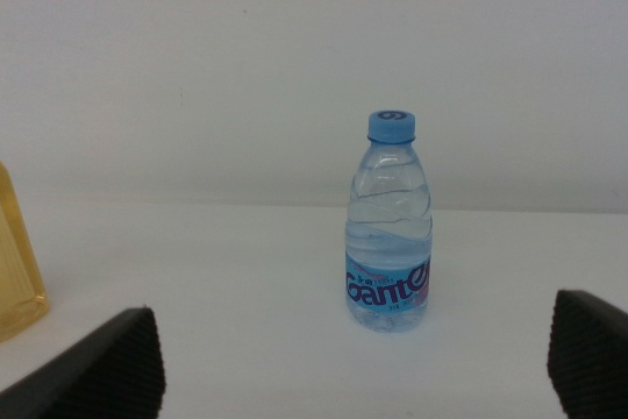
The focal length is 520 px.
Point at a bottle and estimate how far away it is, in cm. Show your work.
Location: (390, 220)
Edges: (389, 111), (389, 331)
Size in the image = 331 - 111 = 220 px
Real size ≈ 16.0 cm
Depth = focal length · real size / size in the image = 520 · 16.0 / 220 = 37.8 cm
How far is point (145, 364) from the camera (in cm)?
11.5
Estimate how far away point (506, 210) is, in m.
0.646
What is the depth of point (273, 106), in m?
0.616
